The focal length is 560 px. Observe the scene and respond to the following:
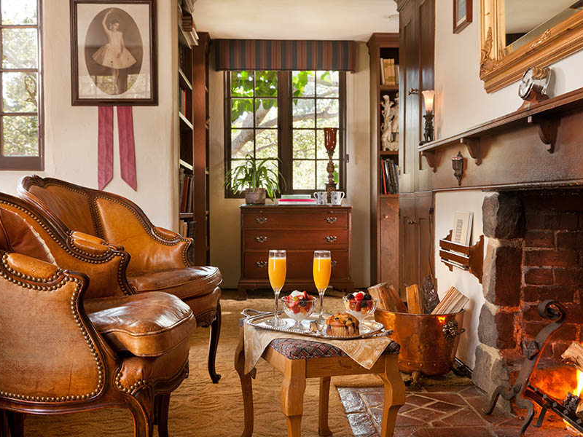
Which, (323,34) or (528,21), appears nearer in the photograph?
(528,21)

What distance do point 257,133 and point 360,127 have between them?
110cm

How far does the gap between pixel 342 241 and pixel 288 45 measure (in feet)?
6.88

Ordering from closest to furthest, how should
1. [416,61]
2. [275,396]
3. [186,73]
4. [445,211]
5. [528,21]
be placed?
[528,21], [275,396], [445,211], [416,61], [186,73]

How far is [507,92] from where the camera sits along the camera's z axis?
7.98ft

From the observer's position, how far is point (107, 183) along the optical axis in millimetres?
3899

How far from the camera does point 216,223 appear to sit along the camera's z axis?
592 centimetres

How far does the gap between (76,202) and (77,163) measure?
0.89 m

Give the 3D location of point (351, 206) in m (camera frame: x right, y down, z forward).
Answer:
(0.57, -0.11, 5.30)

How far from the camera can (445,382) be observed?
2804mm

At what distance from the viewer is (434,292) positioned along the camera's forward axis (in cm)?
317

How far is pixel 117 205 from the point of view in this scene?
3.27 meters

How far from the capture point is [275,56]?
570 cm

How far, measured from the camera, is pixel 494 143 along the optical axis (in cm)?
236

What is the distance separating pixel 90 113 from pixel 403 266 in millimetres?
2540

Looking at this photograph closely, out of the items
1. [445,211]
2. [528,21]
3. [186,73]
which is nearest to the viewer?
[528,21]

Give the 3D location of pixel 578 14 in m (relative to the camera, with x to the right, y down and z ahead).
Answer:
(0.92, -0.65, 1.78)

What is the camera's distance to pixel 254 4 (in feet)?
15.5

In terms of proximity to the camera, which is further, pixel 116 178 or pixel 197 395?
pixel 116 178

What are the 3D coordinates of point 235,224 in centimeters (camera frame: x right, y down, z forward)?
(-60, 7, 593)

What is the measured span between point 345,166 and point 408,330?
3.42 m

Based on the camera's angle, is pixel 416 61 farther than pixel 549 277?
Yes

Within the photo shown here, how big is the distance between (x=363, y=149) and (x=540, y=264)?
359 centimetres
